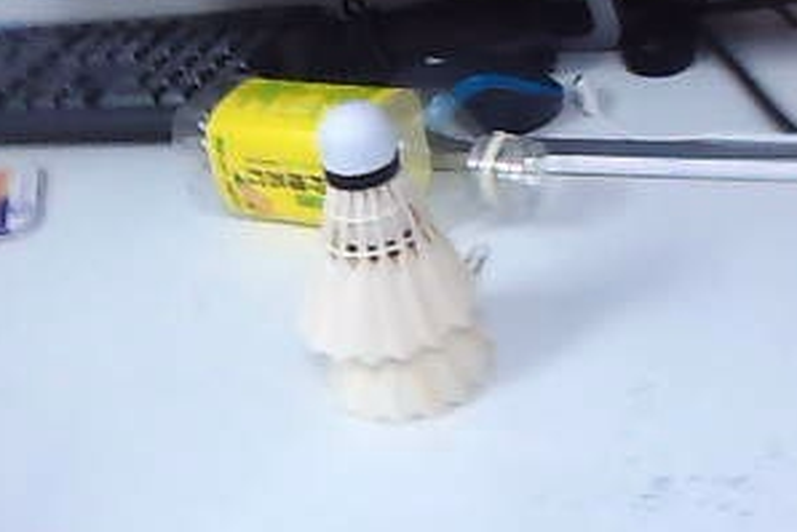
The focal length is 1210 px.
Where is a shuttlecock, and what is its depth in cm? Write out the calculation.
Pixel: (391, 306)
Edges: (306, 302), (437, 233)
Apparent size = √((437 − 306)² + (302 − 233)²) = 148 px
Actual size ≈ 5.2 cm
Depth = focal length × actual size ÷ apparent size = 1210 × 5.2 ÷ 148 = 42.5 cm
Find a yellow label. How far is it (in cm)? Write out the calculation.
Pixel: (260, 132)
Edges: (312, 224), (323, 85)
Apparent size = √((323 − 312)² + (224 − 85)²) = 139 px
Actual size ≈ 6.2 cm
Depth = focal length × actual size ÷ apparent size = 1210 × 6.2 ÷ 139 = 54.0 cm
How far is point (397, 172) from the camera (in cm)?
40.8
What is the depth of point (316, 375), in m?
0.469
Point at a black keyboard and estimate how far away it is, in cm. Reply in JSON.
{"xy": [46, 84], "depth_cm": 69.7}
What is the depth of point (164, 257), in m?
0.565
